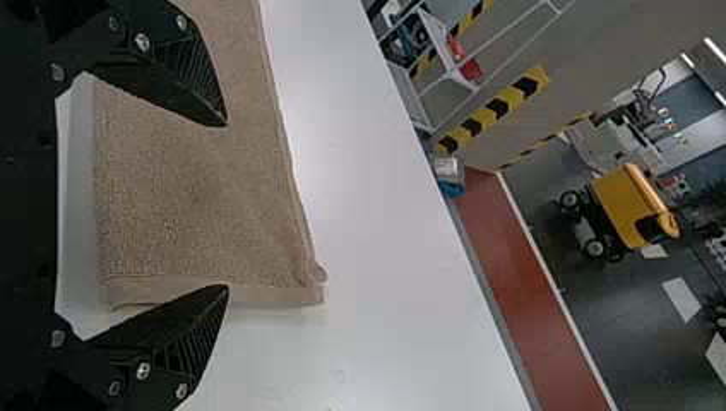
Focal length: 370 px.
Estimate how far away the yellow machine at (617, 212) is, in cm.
334.9
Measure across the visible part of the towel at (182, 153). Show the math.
Physical size: about 16.1 cm
Opposite edges: (94, 155), (287, 151)
Apparent size = sqrt((287 - 94)^2 + (155 - 151)^2) = 193 px
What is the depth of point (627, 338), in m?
3.174
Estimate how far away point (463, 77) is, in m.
2.051
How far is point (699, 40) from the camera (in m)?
2.099
